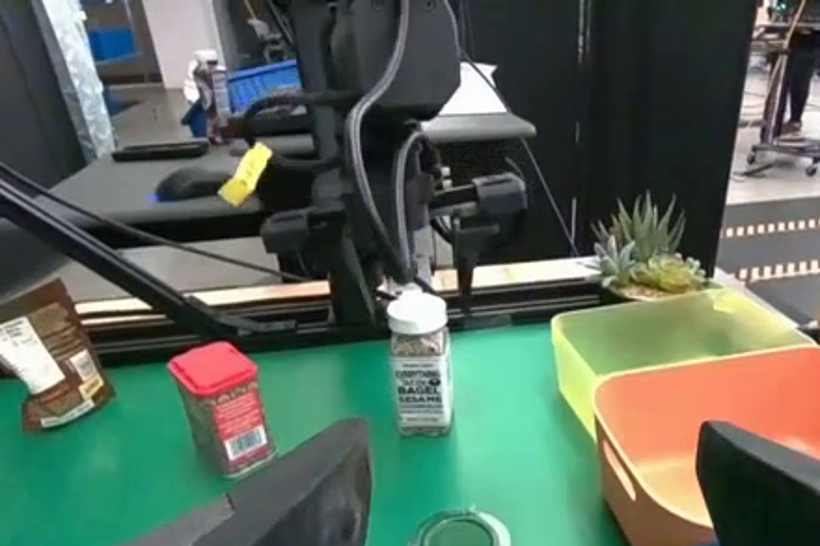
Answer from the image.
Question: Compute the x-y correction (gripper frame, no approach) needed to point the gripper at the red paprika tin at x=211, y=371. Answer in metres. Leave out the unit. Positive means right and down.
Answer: (-0.211, 0.122)

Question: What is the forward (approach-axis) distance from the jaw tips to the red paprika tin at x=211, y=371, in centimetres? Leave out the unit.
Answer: 30.7

